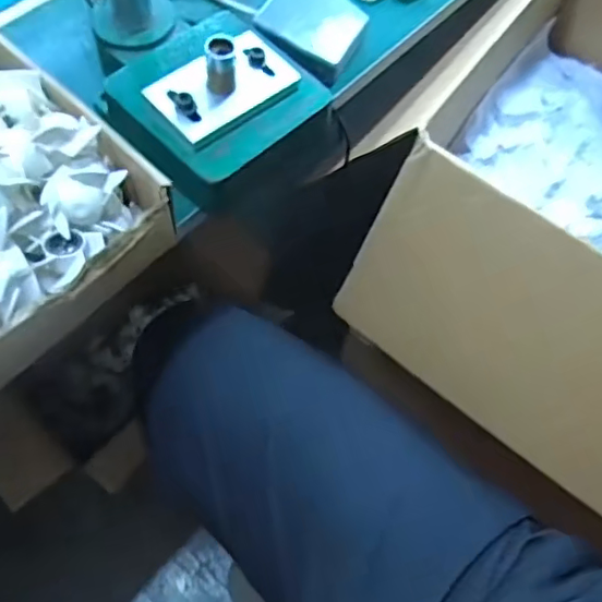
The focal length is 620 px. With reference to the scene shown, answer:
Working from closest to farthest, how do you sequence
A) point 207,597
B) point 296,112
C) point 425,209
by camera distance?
point 296,112
point 425,209
point 207,597

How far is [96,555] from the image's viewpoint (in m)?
0.966

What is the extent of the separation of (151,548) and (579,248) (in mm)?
832

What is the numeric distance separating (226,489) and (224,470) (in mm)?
15

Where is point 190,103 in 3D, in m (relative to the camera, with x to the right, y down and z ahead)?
(-0.078, -0.140, 0.439)

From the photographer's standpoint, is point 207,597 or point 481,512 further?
point 207,597

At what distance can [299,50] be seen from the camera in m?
0.518

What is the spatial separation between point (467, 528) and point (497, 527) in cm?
2.6

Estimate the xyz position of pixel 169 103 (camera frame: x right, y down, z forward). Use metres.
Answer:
(-0.094, -0.142, 0.446)

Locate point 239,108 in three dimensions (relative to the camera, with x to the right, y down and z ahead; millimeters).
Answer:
(-45, -141, 456)

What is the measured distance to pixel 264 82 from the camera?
0.464 meters

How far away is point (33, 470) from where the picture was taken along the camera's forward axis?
0.930 meters

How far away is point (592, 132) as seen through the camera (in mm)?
709

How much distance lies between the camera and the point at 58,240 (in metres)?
0.387

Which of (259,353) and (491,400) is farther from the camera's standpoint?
(491,400)

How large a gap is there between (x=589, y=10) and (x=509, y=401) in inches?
19.61

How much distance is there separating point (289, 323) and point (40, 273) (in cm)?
62.0

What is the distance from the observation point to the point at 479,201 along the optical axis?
1.618 feet

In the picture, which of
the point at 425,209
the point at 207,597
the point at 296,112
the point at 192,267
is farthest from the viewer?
the point at 192,267

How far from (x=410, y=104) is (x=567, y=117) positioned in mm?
246

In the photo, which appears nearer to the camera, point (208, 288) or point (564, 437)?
point (564, 437)

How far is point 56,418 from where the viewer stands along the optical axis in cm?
99.2

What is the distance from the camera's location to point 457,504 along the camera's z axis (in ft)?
1.613
